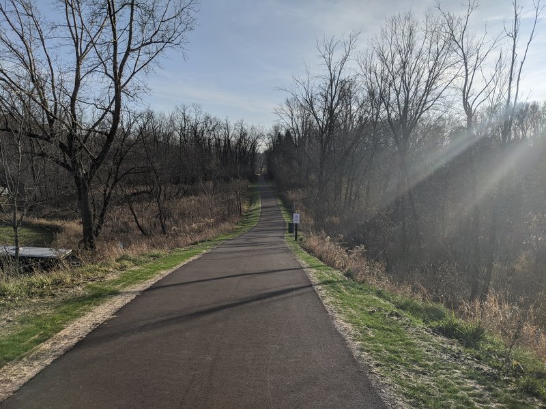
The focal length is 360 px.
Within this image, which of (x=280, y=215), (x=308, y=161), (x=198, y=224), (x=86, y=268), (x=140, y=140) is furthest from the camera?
(x=308, y=161)

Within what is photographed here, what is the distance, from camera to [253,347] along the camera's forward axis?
485 centimetres

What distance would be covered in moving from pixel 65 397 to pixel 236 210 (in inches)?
1595

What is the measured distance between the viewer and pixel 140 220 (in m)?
34.2

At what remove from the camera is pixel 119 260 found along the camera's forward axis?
11711 millimetres

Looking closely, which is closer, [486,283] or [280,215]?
[486,283]

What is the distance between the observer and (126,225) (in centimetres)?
3288

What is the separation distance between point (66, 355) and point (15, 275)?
604cm

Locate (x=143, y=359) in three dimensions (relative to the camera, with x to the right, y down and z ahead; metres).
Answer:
(-1.58, 1.90, 4.41)

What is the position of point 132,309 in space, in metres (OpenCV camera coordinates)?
(-2.53, 1.90, 6.48)

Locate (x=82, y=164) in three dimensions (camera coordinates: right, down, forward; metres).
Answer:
(-8.90, -1.87, 16.89)

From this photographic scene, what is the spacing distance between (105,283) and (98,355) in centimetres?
432

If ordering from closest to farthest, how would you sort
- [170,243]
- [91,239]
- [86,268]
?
[86,268] → [91,239] → [170,243]

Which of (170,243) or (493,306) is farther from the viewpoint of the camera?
(170,243)

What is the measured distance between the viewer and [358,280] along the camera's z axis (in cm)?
1086

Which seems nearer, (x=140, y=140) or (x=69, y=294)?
(x=69, y=294)

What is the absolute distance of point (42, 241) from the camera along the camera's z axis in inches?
1048

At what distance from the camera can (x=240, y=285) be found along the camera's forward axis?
28.6ft

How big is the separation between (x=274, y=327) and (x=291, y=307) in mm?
1263

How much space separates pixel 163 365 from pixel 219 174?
177 feet

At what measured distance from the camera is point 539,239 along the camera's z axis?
1866cm

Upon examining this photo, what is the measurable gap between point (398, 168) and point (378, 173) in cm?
764

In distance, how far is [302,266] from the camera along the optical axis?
1222cm
